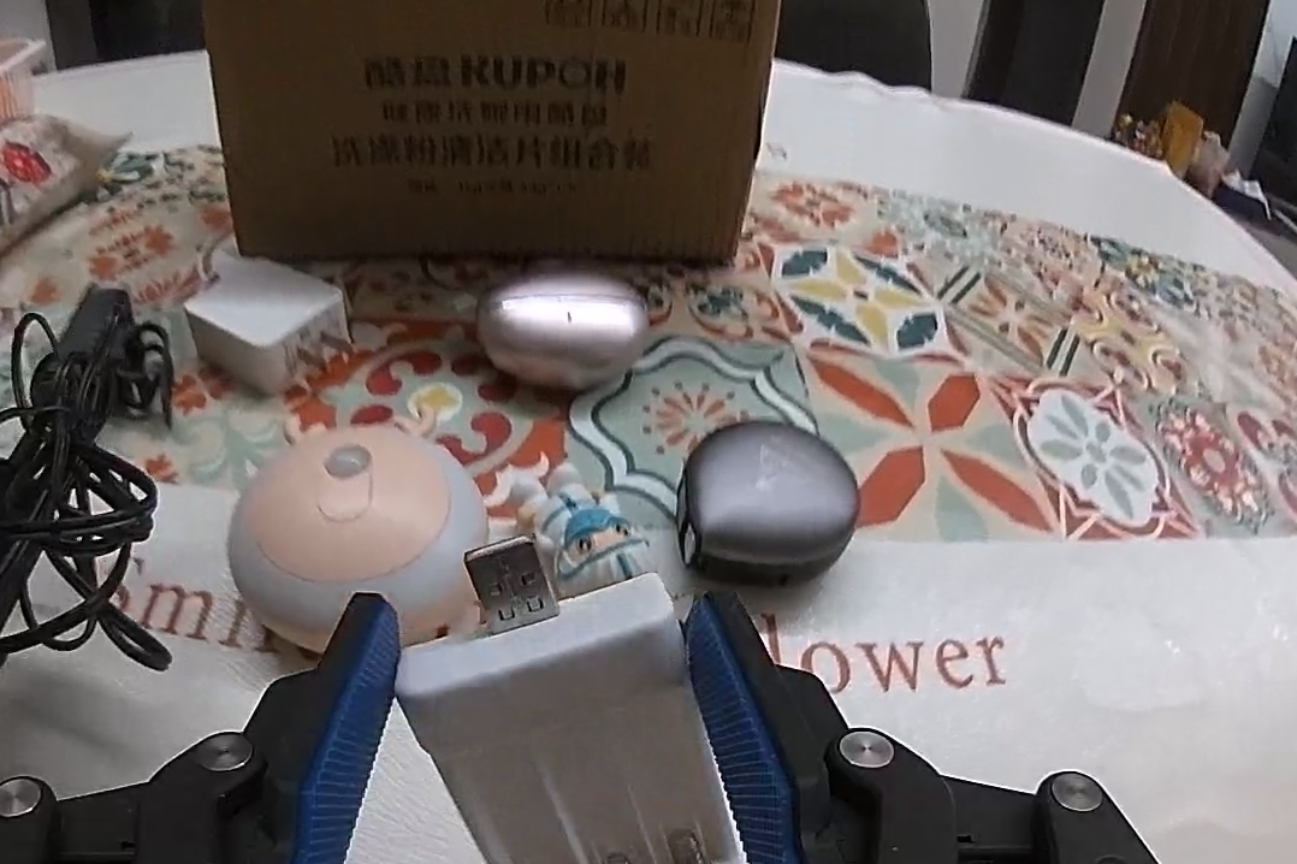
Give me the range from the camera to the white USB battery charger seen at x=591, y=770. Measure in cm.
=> 10.7 cm
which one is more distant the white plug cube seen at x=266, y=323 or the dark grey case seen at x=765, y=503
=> the white plug cube
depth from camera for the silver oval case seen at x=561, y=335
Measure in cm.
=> 24.8 cm
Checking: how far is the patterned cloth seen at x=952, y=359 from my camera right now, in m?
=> 0.290 m
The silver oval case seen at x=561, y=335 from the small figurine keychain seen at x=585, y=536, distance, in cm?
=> 8.6 cm
